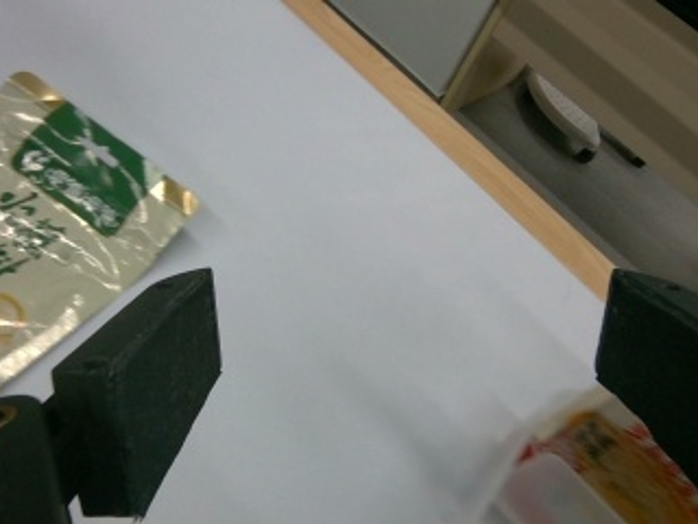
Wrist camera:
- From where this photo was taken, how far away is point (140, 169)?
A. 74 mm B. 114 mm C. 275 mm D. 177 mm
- C
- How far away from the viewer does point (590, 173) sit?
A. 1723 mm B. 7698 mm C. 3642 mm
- A
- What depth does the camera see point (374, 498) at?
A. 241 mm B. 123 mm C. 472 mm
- A
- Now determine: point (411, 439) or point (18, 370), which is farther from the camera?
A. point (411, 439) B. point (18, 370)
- A
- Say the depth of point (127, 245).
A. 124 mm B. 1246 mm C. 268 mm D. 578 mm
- C
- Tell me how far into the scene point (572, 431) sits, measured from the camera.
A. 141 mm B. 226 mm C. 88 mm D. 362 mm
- B
